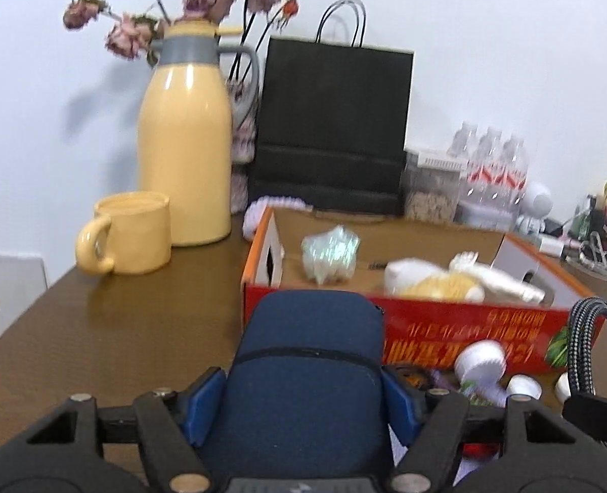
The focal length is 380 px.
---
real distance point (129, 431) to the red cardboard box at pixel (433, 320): 219mm
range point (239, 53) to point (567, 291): 504mm
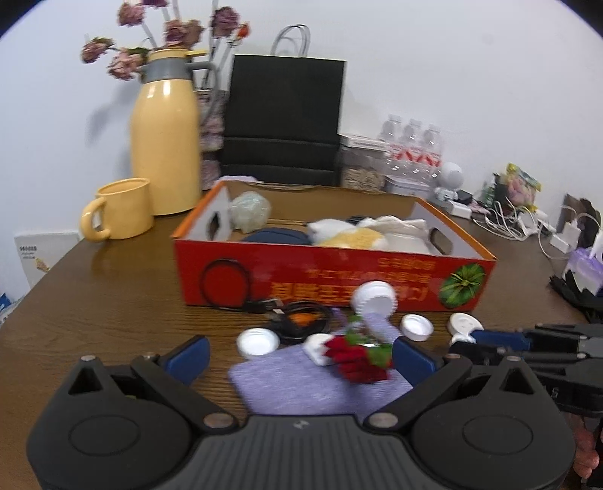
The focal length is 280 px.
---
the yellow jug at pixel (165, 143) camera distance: 396mm
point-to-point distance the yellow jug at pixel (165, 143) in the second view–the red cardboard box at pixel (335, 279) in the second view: 373mm
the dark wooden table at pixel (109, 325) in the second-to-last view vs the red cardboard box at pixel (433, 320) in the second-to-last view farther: the dark wooden table
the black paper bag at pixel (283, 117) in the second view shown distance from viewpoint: 538mm
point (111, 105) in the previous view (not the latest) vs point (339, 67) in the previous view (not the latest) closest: point (339, 67) in the previous view (not the latest)
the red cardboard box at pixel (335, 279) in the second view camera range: 247mm
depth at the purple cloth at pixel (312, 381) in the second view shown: 181mm
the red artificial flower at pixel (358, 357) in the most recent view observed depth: 177mm
